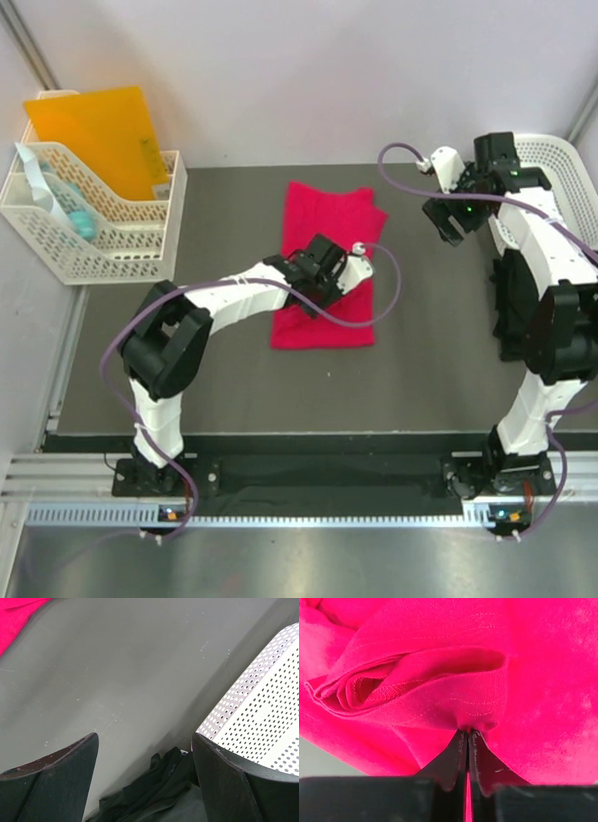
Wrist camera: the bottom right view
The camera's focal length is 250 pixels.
(1) Could you check which is nearer to the camera, the pinkish-red t-shirt at (x=450, y=670) or the spot at pixel (x=561, y=776)?
Solution: the pinkish-red t-shirt at (x=450, y=670)
(2) Identify the one closer to the camera: the spot at pixel (x=431, y=651) or the spot at pixel (x=331, y=717).
Solution: the spot at pixel (x=431, y=651)
(3) What's the as-the-crow-flies distance from the pinkish-red t-shirt at (x=450, y=670) to the spot at pixel (x=524, y=753)? A rough figure will do.
Solution: about 0.07 m
(4) In terms of distance from the camera, does the spot at pixel (x=524, y=753) exceed the spot at pixel (x=497, y=713)?
Solution: yes
(5) What is the depth value of the spot at pixel (x=441, y=724)? A rough figure will do.
Solution: about 0.14 m
(6) The spot at pixel (x=316, y=626) — depth? A rough figure will do.
Solution: about 0.16 m
(7) Tell me the distance between the spot at pixel (x=561, y=776) and the spot at pixel (x=431, y=651). A rough figure will do.
Solution: about 0.11 m
